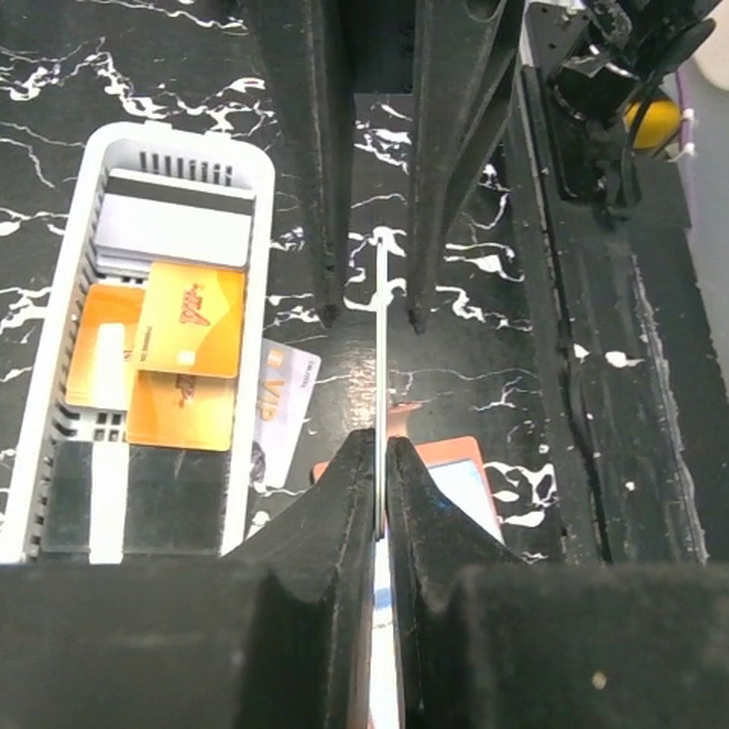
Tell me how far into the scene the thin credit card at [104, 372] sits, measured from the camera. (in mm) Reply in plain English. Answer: Close to 352 mm.
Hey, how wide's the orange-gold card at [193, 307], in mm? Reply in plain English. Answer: Something like 54 mm.
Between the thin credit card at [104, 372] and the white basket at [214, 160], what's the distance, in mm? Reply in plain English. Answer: Approximately 147 mm.
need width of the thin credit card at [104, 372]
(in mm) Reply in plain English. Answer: Best guess: 29 mm.
